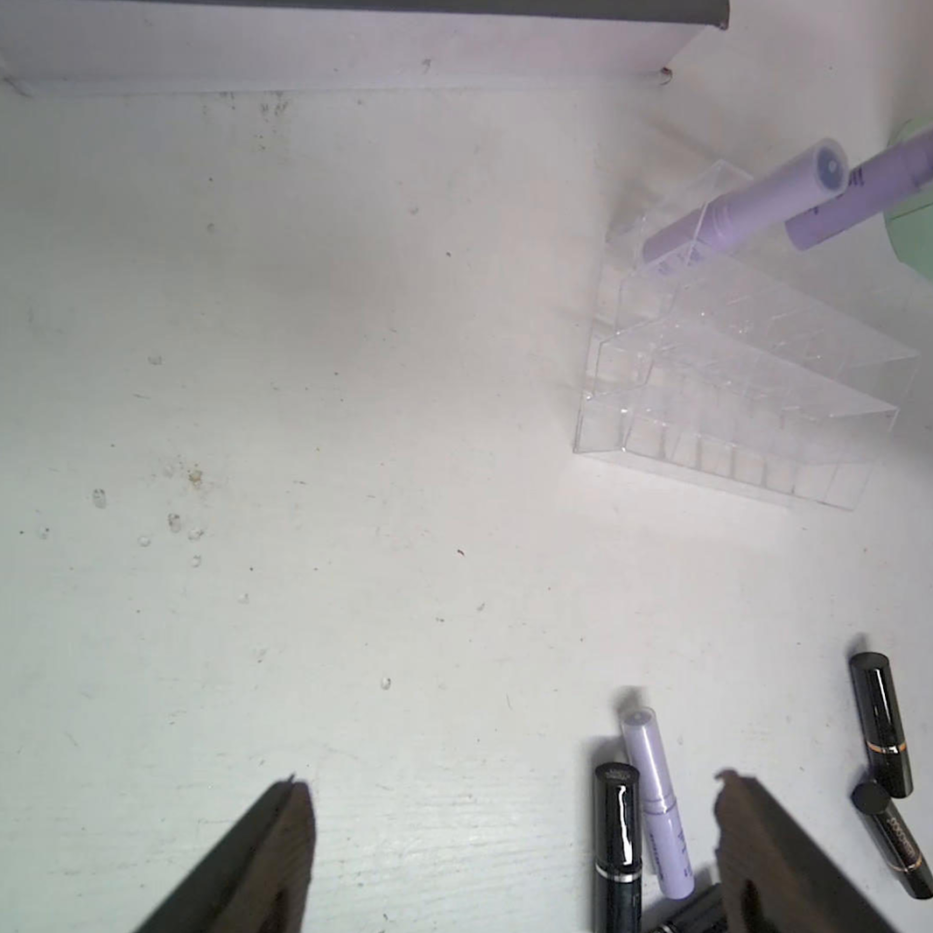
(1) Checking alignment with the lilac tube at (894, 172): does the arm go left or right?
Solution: right
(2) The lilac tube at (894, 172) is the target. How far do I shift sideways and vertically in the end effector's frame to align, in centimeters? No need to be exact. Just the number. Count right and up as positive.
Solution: [12, 8]
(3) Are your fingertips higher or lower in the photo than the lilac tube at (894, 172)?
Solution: lower
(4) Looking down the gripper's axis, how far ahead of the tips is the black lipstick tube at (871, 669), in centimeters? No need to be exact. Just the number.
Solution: 19
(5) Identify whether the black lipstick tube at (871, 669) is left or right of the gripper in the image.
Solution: right
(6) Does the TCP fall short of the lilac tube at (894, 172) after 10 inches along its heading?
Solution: no
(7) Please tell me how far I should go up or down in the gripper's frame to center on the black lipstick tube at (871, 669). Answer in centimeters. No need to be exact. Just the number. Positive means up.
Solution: -16
